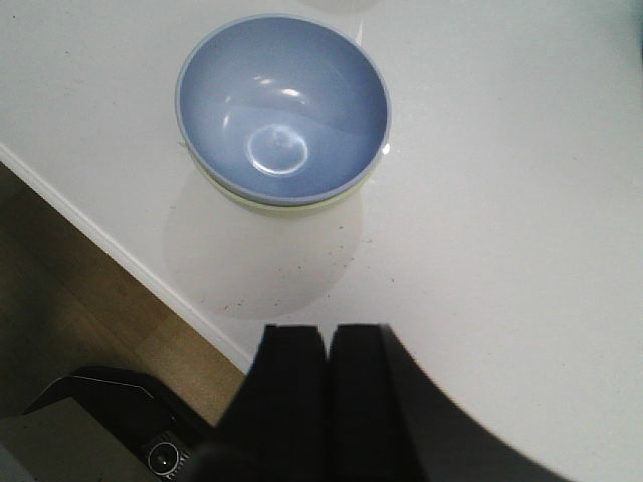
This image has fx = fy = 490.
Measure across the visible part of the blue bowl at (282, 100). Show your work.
Real size ~ 13.3 cm
Edge pixels: (176, 110), (389, 110)
Size in the image = 389 - 176 = 213 px
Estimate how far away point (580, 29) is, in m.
0.441
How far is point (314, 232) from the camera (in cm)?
35.6
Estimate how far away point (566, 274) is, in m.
0.352
